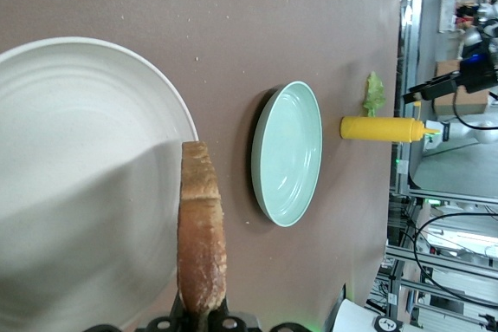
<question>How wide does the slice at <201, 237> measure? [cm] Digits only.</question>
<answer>1.7</answer>
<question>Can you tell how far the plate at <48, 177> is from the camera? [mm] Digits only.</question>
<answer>196</answer>
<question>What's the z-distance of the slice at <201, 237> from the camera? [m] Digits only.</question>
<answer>0.125</answer>
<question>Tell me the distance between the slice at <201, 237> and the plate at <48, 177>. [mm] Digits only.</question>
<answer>120</answer>
